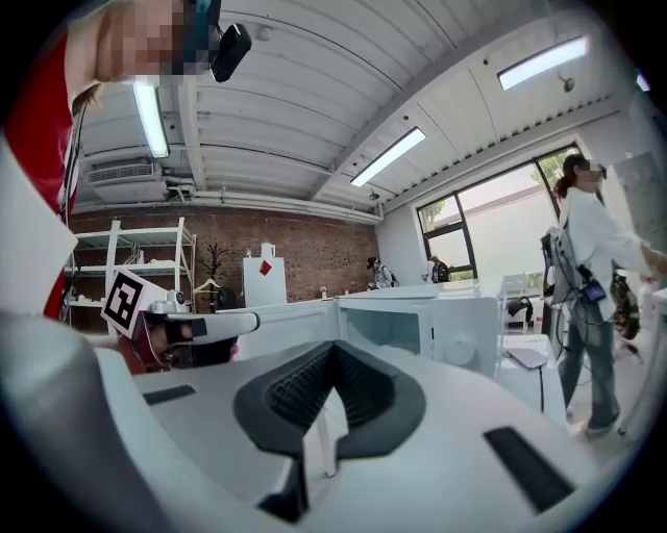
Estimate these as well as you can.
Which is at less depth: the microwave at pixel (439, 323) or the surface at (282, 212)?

the microwave at pixel (439, 323)

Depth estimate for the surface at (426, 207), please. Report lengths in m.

2.971 meters

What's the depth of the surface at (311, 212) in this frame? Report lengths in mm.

2855 millimeters

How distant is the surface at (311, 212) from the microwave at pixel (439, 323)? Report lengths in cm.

290.5 centimeters

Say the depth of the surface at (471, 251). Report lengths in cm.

227.8 centimeters

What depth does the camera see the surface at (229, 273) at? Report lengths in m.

2.119 meters

